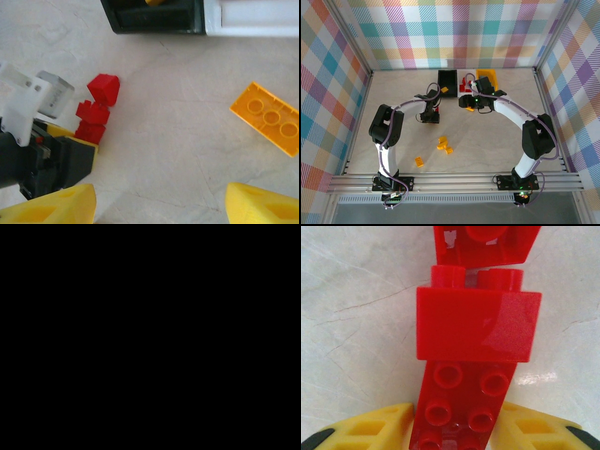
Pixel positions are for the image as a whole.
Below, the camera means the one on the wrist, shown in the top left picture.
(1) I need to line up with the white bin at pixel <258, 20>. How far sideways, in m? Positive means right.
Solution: 0.081
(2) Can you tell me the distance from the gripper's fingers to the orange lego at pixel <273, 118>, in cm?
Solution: 12.6
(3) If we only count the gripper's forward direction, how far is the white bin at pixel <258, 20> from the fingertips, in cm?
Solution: 11.0
